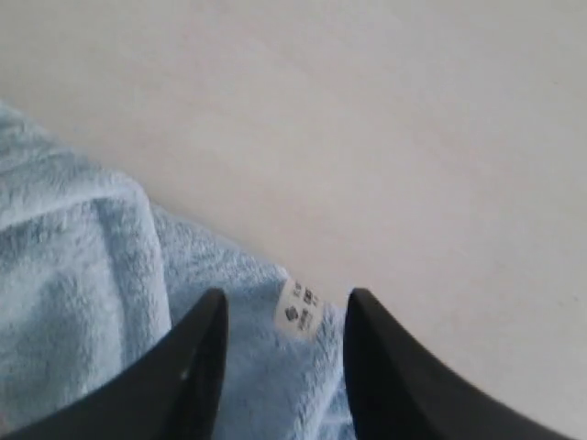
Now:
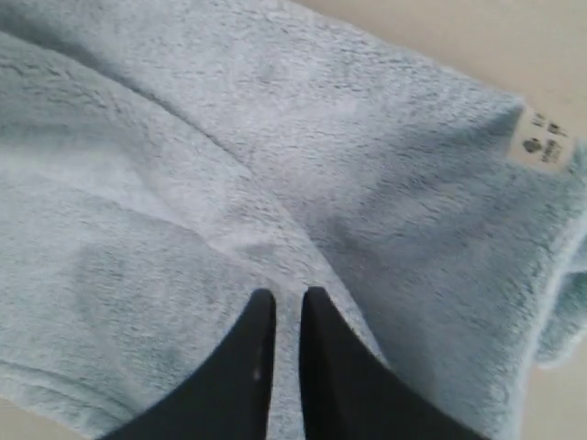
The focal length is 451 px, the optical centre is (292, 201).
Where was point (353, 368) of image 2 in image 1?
on the gripper
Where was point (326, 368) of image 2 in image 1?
on the gripper
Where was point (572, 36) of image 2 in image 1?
[151, 93]
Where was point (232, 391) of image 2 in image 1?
on the gripper
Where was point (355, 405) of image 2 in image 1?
on the gripper
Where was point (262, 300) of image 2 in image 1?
on the gripper
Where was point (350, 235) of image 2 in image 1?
out of view
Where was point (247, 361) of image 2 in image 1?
on the gripper
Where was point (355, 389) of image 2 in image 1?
on the gripper
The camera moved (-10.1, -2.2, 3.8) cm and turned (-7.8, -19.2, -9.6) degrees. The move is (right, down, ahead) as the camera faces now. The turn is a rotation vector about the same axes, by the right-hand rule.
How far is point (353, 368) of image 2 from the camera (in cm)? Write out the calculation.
Same point in image 1: it moves with the camera, so can't triangulate
Depth by eye ≈ 8.0 cm
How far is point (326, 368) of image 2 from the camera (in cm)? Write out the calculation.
Same point in image 1: it moves with the camera, so can't triangulate
Depth by eye ≈ 7.9 cm
